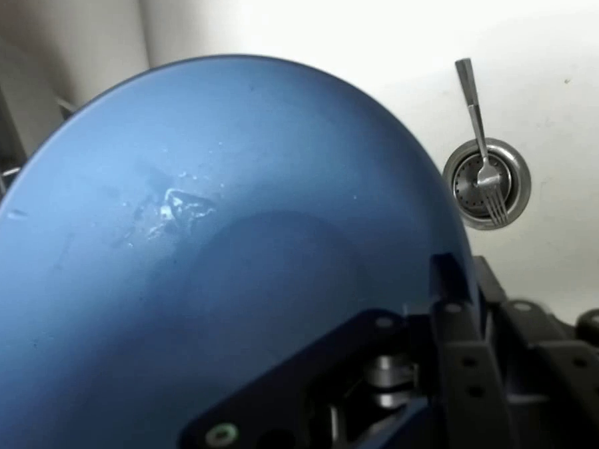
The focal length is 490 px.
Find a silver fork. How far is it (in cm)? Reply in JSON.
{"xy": [488, 183], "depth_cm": 60.5}
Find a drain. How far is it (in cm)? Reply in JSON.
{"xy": [464, 163], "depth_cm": 59.9}
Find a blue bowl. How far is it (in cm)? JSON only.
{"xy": [227, 211], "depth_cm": 21.8}
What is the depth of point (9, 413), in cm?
16.7
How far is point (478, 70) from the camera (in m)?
0.59
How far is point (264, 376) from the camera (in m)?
0.10
